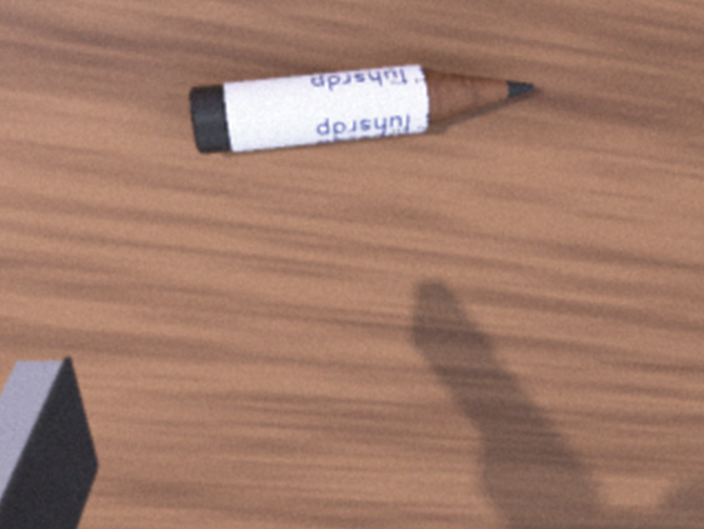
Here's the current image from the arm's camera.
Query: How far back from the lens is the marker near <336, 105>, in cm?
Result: The marker near <336, 105> sits about 24.4 centimetres away.
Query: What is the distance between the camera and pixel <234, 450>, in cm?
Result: Depth: 30.6 centimetres.
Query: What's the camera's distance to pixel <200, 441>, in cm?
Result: I'd say 30.3 centimetres.
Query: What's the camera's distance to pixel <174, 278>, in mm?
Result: That's 279 millimetres.
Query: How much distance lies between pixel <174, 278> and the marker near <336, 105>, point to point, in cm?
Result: About 7.7 centimetres, straight-line.
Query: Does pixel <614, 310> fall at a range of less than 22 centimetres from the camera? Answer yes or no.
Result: no
